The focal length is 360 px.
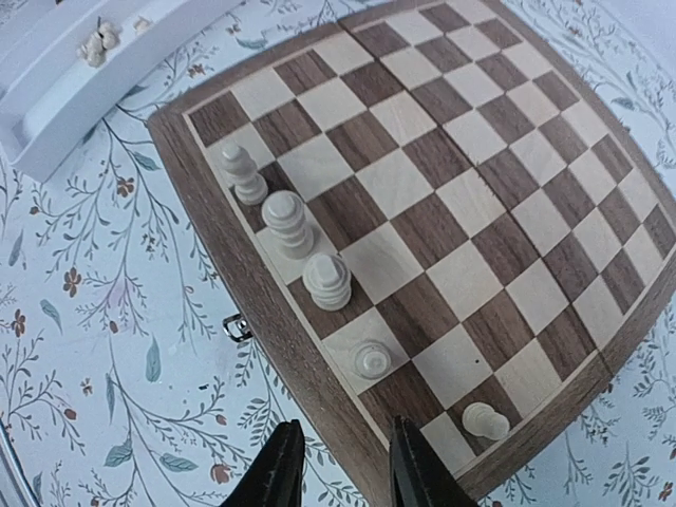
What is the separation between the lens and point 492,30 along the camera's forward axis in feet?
0.714

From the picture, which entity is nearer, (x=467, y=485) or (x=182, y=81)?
(x=467, y=485)

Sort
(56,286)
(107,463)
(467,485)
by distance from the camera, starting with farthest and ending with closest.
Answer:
(56,286)
(107,463)
(467,485)

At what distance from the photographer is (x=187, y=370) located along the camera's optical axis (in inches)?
7.11

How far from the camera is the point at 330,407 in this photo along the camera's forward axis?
0.154 metres

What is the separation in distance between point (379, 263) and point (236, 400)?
0.347 ft

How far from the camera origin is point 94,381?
0.579 feet

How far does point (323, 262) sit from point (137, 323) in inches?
5.50

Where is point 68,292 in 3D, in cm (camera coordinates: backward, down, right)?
(-19.1, 2.7, -18.0)

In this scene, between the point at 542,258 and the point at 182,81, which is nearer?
the point at 542,258

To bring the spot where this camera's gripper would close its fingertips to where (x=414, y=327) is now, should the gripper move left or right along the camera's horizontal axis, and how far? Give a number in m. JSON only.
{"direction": "right", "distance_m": 0.034}

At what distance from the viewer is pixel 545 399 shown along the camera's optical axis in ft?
0.499

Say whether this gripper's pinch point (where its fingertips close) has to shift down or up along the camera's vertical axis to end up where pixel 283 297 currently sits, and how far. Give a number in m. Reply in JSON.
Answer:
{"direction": "up", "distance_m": 0.030}

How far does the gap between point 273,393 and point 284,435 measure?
102 millimetres

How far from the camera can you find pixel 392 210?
0.178 metres

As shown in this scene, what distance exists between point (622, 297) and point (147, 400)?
0.930 feet

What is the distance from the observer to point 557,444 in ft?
0.551

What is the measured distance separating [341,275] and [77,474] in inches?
8.74

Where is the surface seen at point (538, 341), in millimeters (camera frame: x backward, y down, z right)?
(-160, 46, 101)

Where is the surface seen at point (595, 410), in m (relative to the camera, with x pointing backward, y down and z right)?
(-0.172, 0.100, 0.161)

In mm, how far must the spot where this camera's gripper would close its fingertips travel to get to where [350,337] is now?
70

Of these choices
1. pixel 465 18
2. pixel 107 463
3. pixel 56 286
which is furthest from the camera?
pixel 465 18

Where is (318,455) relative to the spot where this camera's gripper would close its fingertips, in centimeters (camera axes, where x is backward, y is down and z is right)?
(-7.6, 5.6, -1.2)

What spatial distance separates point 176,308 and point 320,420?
0.102m

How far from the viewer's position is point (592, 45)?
0.254m

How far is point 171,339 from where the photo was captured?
18.5 cm
